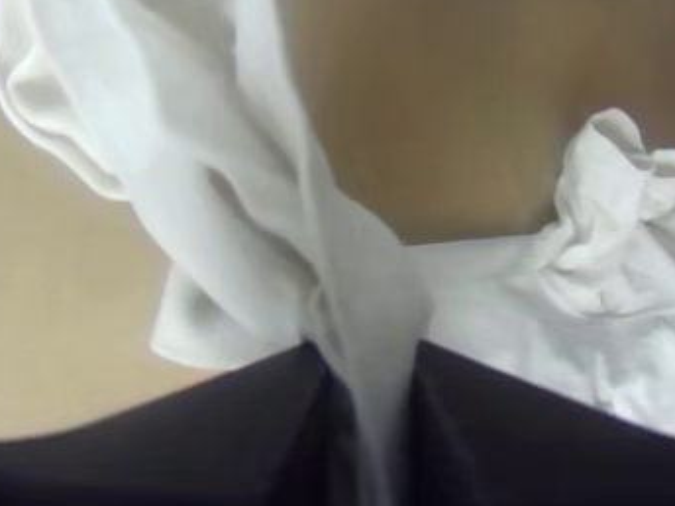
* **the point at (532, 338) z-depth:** 36.5 centimetres
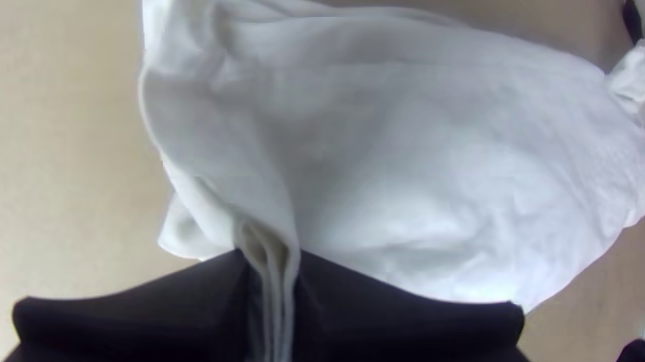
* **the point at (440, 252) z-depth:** 15.2 centimetres
